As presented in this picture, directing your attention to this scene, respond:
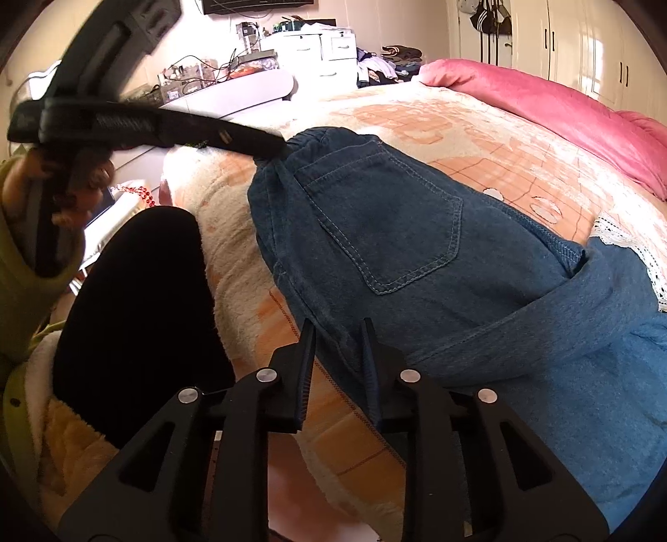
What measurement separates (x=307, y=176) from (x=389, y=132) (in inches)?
9.80

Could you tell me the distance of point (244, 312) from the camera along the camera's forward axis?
0.175 meters

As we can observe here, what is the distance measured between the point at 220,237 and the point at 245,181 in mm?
97

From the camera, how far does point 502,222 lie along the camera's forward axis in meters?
0.150

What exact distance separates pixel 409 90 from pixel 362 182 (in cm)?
75.3

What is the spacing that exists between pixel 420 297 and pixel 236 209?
0.192 meters

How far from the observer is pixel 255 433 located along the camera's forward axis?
5.1 centimetres

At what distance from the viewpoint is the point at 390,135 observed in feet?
1.126

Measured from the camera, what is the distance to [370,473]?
0.096 m

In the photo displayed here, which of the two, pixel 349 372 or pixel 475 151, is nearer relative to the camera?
pixel 349 372

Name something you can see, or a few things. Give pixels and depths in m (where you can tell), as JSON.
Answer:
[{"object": "green sleeve", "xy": [25, 292]}, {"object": "pants", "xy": [417, 234], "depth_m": 0.163}, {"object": "stitched pocket", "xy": [388, 225], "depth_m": 0.169}]

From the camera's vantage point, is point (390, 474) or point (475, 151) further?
point (475, 151)

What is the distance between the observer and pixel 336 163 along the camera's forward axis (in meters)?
0.185

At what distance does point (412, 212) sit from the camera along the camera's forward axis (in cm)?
17.3

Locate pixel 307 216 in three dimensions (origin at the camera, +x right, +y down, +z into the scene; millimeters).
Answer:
(-17, -32, 161)

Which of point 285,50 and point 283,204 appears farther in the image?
point 285,50

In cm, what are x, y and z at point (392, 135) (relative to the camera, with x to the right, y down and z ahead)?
(8.8, -19.7, 34.5)

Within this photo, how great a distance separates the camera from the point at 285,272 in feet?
0.485
